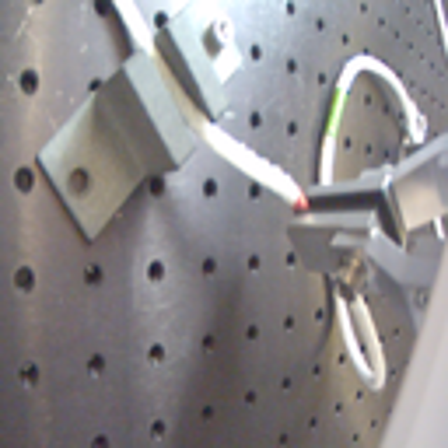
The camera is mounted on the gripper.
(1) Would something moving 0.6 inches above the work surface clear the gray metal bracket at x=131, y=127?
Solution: no
